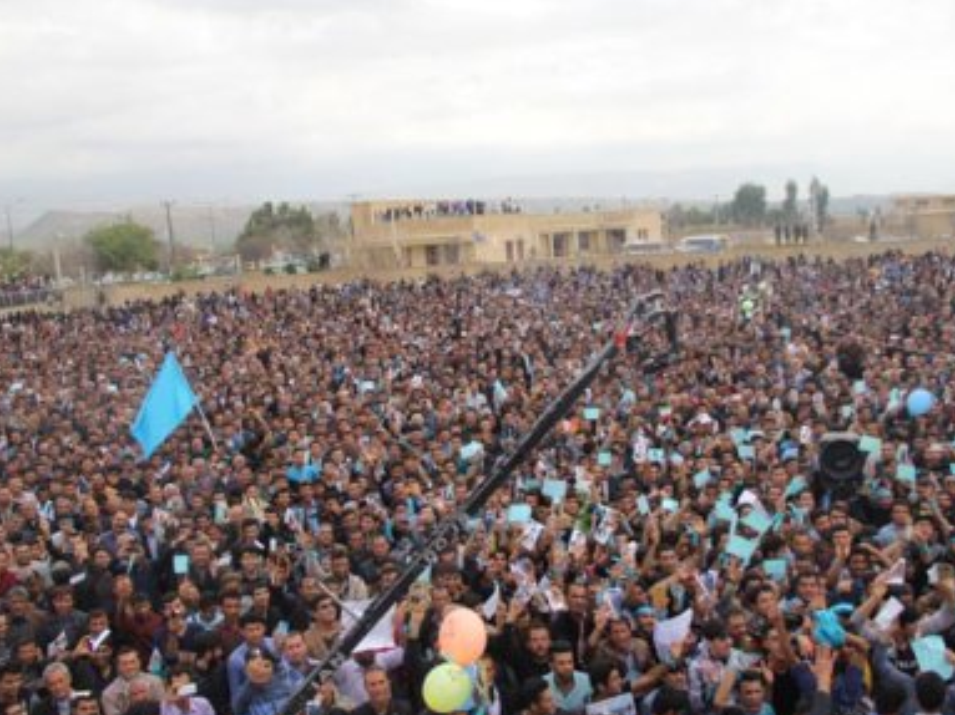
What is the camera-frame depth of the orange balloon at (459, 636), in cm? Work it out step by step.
Edges: (462, 606), (463, 666)
Physical size across the view ≈ 26.2 cm
Size in pixels = sqrt((463 - 462)^2 + (666 - 606)^2) = 60 px
Focal length ≈ 1170 px
Depth = focal length * physical size / size in pixels = 1170 * 26.2 / 60 = 510.9 cm
